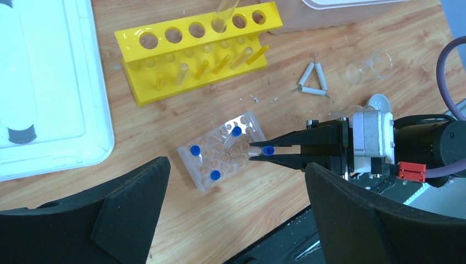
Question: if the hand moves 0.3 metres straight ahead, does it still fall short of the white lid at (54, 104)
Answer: no

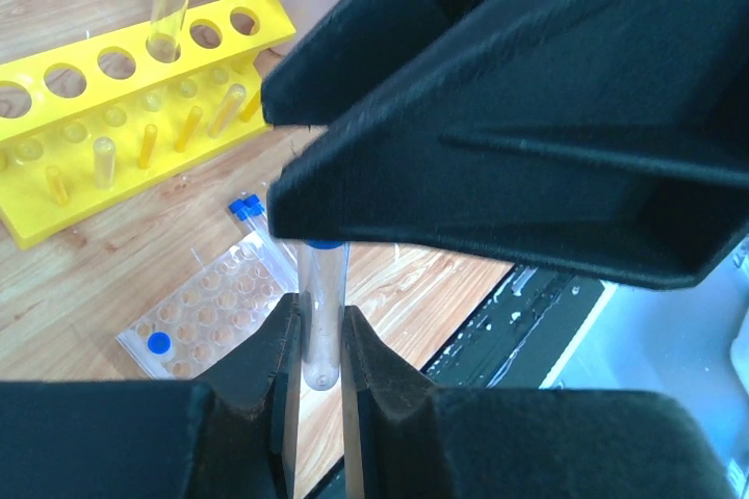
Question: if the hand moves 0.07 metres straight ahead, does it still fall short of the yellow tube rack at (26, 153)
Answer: yes

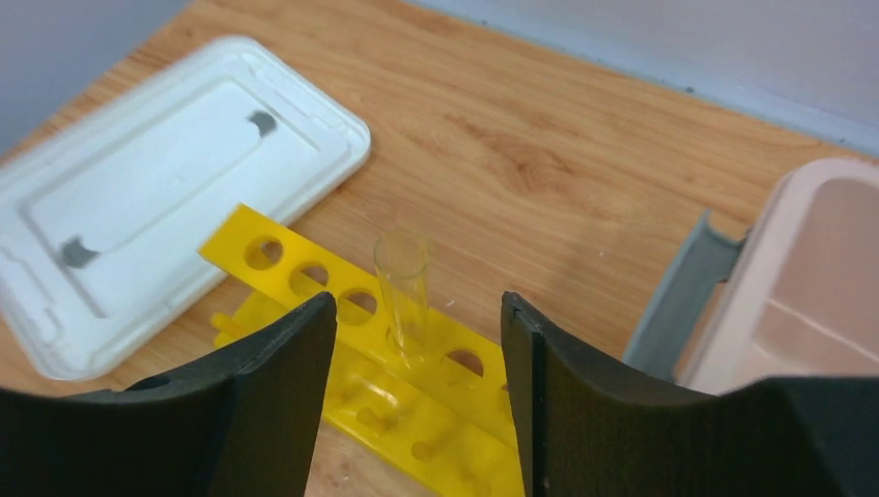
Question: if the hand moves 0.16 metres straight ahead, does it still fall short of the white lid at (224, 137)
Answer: yes

